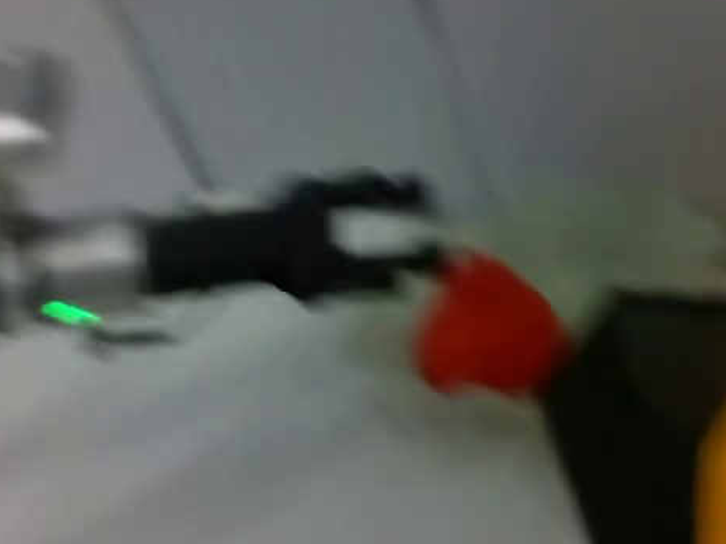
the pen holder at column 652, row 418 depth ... 14 in
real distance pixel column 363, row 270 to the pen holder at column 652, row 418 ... 8 in
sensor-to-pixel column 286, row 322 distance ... 30 in
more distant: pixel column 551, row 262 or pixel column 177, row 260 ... Pixel column 551, row 262
